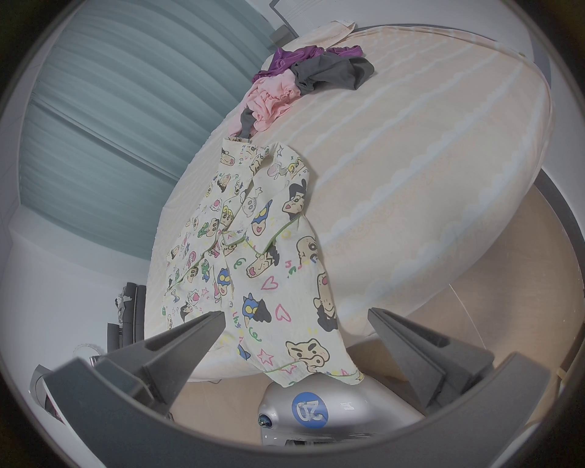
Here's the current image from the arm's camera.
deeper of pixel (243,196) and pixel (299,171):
pixel (243,196)
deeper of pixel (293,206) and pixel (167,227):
pixel (167,227)
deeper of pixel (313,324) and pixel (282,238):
pixel (282,238)
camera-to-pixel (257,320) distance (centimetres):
18.5
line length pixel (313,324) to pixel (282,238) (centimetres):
10.7
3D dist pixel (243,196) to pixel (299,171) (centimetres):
14.4
